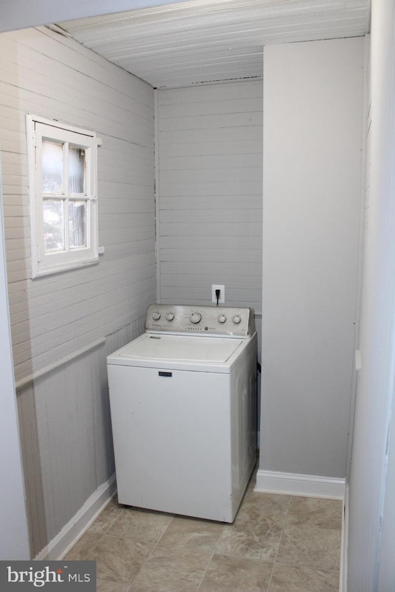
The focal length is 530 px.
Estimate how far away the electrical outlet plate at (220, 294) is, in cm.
356.8
